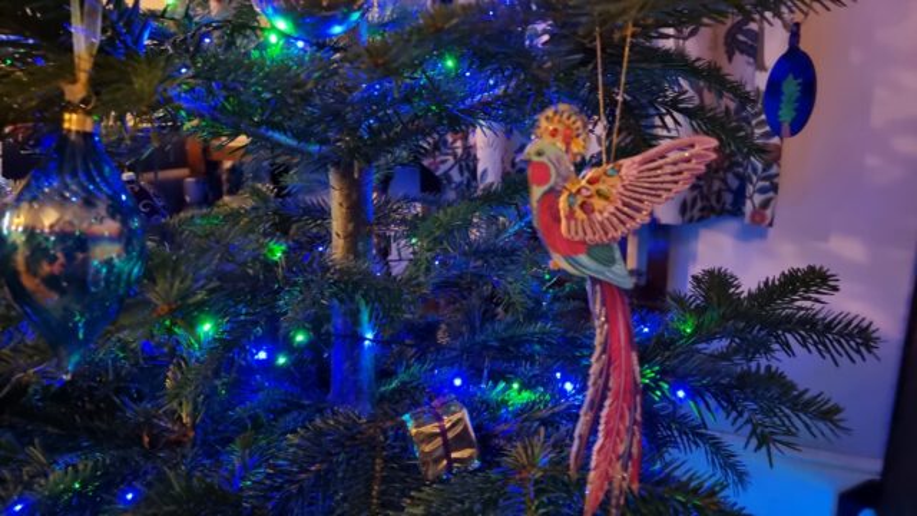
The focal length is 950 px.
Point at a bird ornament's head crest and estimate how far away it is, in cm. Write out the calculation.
Position in the image: (563, 129)
Endpoints: (543, 111), (585, 151)
Apparent span = √((585 - 543)² + (151 - 111)²) = 58 px
Actual span ≈ 2.5 cm
Distance from the camera = focal length × actual span / apparent span = 950 × 2.5 / 58 = 40.9 cm
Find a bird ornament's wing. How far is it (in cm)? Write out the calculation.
Position in the image: (631, 189)
Endpoints: (560, 228), (715, 142)
Apparent span = √((715 - 560)² + (228 - 142)²) = 177 px
Actual span ≈ 7.3 cm
Distance from the camera = focal length × actual span / apparent span = 950 × 7.3 / 177 = 39.2 cm
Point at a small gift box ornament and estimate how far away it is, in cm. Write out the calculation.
Position in the image: (443, 437)
Endpoints: (431, 403), (453, 472)
Apparent span = √((453 - 431)² + (472 - 403)²) = 72 px
Actual span ≈ 3.5 cm
Distance from the camera = focal length × actual span / apparent span = 950 × 3.5 / 72 = 46.2 cm
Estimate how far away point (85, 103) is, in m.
0.40
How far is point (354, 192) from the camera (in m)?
0.54
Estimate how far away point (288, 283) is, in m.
0.47
